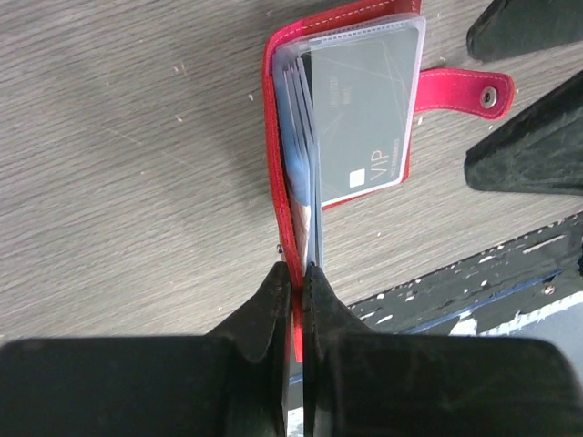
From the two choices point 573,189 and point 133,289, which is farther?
point 133,289

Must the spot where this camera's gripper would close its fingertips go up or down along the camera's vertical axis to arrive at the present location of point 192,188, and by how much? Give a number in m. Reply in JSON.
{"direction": "up", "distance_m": 0.035}

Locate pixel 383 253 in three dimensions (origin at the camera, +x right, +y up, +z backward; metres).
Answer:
(0.064, -0.024, -0.270)

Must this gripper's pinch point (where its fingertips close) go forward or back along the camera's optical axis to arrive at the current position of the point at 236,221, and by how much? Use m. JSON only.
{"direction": "forward", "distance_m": 0.074}

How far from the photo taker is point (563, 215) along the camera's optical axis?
0.30 m

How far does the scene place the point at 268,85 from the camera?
0.14m

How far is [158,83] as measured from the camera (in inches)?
6.74

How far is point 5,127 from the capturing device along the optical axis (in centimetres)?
16.7

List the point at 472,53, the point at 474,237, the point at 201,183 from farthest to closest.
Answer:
the point at 474,237 > the point at 201,183 > the point at 472,53

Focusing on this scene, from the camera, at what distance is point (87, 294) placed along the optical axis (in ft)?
0.74

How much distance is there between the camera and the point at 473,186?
4.39 inches

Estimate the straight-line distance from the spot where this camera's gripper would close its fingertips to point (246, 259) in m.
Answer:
0.10

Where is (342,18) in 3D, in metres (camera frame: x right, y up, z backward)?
(0.020, 0.080, -0.157)

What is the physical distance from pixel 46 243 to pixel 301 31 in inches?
6.40

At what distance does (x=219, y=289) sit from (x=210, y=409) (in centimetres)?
22.4

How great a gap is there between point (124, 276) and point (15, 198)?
0.07 metres

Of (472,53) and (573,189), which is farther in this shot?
(472,53)

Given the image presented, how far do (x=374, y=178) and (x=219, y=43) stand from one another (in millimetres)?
99

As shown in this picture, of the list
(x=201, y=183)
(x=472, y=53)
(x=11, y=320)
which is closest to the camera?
(x=472, y=53)

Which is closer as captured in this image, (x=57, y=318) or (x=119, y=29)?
(x=119, y=29)

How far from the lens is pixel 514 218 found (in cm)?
28.4

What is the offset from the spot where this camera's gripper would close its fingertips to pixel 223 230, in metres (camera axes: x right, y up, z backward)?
(-0.040, 0.012, -0.075)

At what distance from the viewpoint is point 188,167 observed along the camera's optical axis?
0.647 ft

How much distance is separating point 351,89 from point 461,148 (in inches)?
4.01

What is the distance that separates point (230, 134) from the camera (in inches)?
7.58

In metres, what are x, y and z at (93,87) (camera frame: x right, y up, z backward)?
(-0.083, 0.055, -0.166)

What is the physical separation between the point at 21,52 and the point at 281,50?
10.0cm
